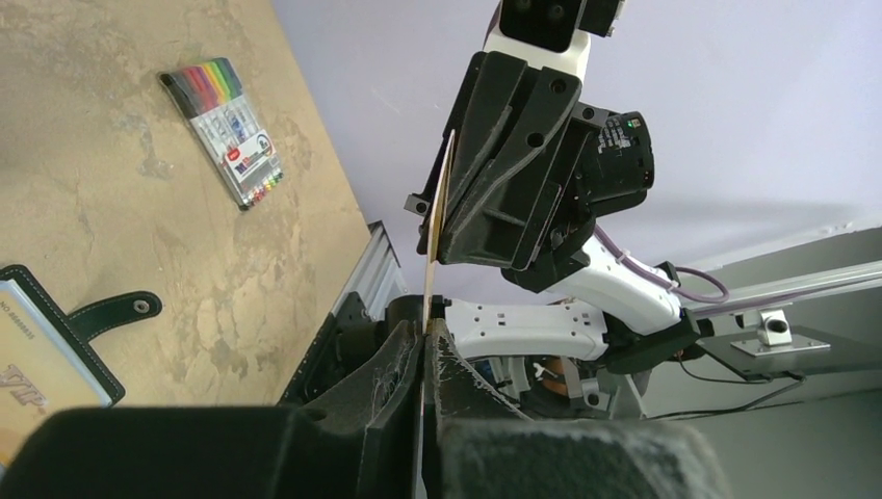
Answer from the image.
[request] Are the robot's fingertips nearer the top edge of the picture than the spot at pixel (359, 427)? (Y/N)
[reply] Y
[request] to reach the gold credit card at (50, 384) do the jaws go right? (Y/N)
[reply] N
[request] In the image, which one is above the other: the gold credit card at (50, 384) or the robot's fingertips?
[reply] the robot's fingertips
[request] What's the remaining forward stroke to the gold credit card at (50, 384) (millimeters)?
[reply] 34
